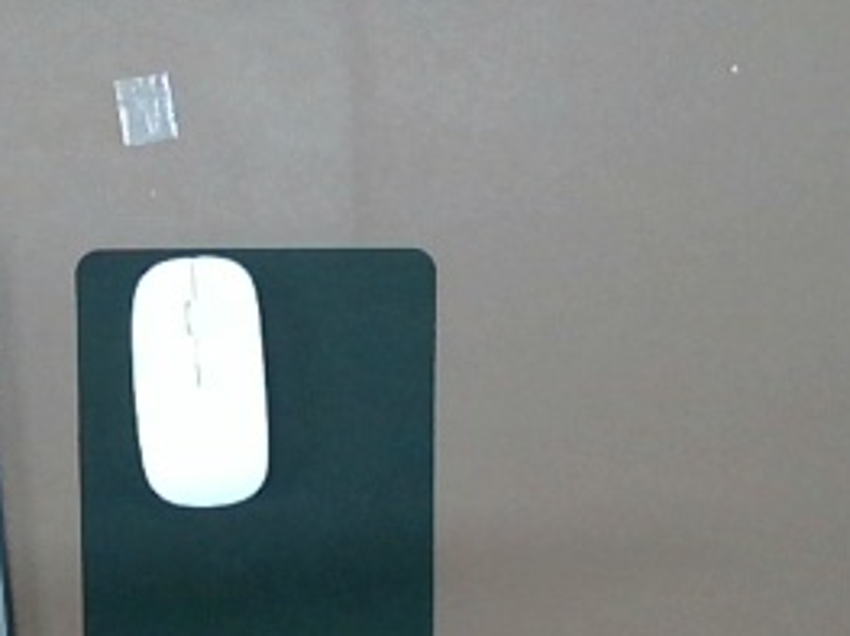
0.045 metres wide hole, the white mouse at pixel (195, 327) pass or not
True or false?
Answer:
False.
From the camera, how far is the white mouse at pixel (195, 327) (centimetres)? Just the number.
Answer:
56.0
